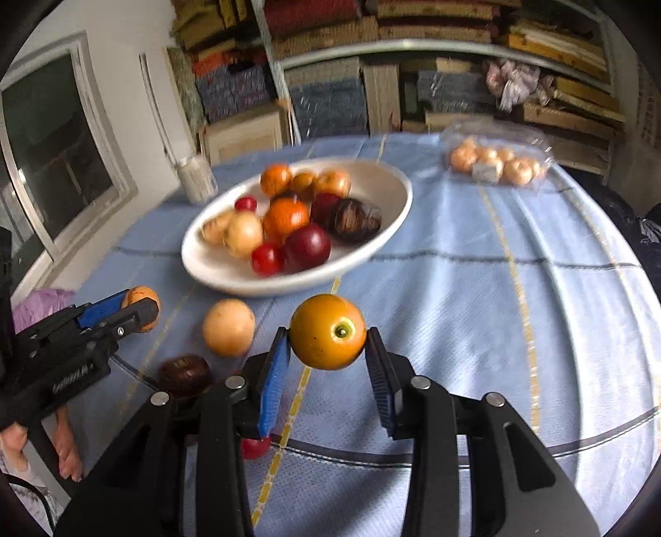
Would a 2 centimeters gap between the fingers be wide enough for the orange fruit at (326, 327)? Return a boolean.
False

Give the horizontal direction the dark brown fruit at (184, 375) has to move in to be centred in the image.
Right.

Which vertical direction in the image is the dark brown fruit at (184, 375) from the white plate at (382, 185)? Answer up or down.
Down.

Locate the white plate at (382, 185) first; is the dark brown fruit at (184, 375) on its left or right side in the image?
Left.

Which direction, right or left, gets the dark brown fruit at (184, 375) over to the orange fruit at (326, 327)?
Right.

To reach where the dark brown fruit at (184, 375) sits, must the white plate at (382, 185) move closer to the camera or farther from the camera?
Closer.

